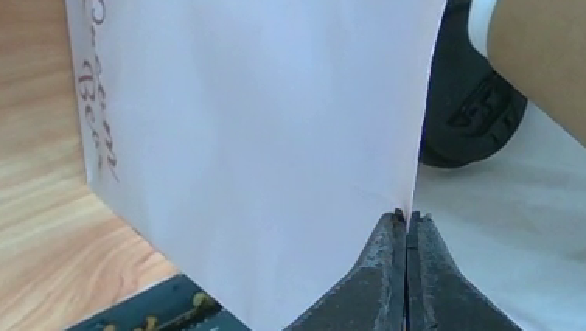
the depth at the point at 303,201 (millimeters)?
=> 174 mm
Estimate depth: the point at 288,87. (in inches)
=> 6.8 in
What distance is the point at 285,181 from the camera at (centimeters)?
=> 18.1 cm
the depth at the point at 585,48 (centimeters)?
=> 20.6 cm
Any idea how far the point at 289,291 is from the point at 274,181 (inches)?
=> 1.2 in
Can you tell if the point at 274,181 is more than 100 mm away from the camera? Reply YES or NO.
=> YES
